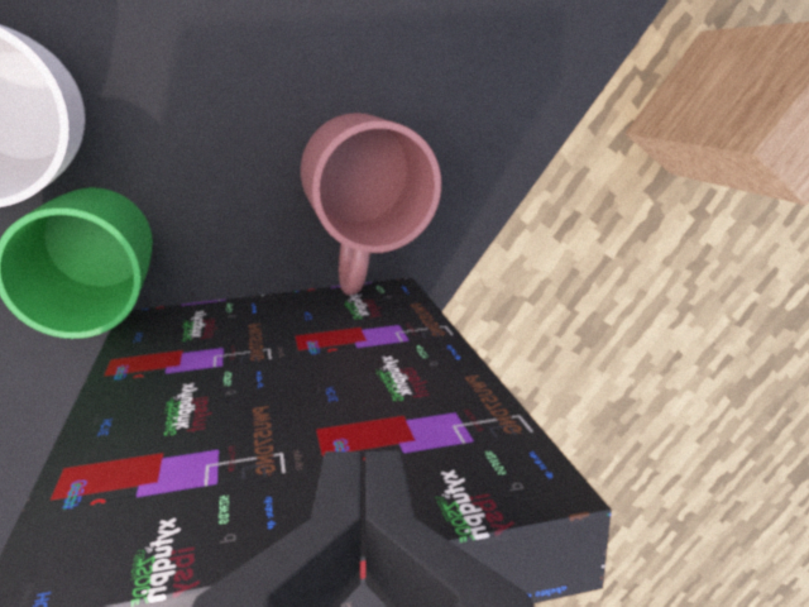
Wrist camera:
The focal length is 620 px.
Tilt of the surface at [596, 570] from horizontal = 0 deg
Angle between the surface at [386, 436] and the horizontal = 90 deg
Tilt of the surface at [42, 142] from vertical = 90 deg
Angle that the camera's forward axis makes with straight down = 25 deg
